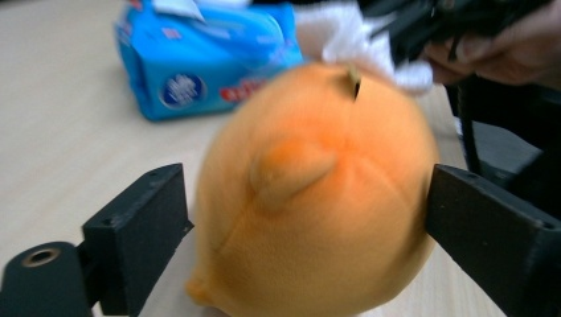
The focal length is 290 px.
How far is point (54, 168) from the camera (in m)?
0.201
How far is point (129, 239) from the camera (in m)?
0.064
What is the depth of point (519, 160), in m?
1.363
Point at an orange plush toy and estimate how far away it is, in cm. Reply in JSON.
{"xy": [311, 198], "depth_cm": 7.7}
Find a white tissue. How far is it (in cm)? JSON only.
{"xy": [331, 33], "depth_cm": 13.0}
